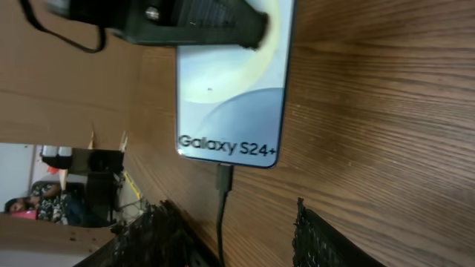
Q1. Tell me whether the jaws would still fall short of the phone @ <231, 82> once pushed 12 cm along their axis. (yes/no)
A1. No.

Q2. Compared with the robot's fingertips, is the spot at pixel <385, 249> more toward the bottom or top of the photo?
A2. Bottom.

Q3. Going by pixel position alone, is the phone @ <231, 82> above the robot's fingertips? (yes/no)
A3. Yes.

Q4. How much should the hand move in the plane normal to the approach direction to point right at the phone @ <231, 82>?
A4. 0.3 cm to the left, 3.5 cm up.

